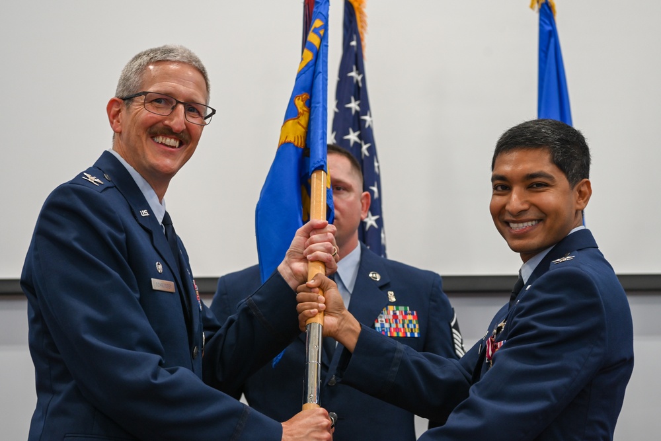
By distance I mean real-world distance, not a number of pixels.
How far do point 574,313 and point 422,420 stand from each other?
94.5 inches

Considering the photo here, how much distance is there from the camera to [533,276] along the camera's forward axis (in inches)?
93.3

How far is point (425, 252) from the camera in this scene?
4.45 m

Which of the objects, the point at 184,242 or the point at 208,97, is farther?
the point at 184,242

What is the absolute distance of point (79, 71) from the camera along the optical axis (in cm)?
449

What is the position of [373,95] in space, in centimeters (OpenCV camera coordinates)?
(28, -80, 458)

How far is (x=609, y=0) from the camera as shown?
4.57 m

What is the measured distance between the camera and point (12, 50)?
449 centimetres

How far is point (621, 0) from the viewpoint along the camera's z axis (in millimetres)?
4562

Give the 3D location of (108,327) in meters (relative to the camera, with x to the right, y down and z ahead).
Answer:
(-0.60, 0.29, 1.94)

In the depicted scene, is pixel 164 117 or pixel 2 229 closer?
pixel 164 117

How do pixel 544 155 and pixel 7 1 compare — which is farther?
pixel 7 1

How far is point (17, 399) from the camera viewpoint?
4.18 m

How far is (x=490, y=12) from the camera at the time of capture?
460cm

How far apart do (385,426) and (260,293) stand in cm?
77

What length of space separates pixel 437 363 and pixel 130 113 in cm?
143

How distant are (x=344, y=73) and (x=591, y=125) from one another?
1.58 meters

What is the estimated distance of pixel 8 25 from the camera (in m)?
4.52

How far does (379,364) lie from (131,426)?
34.9 inches

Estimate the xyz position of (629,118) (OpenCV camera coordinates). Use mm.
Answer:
(1863, -634, 4441)

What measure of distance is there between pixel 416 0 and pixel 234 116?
54.9 inches

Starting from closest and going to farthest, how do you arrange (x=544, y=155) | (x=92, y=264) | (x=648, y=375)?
(x=92, y=264), (x=544, y=155), (x=648, y=375)

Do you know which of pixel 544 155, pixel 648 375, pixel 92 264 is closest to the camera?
pixel 92 264
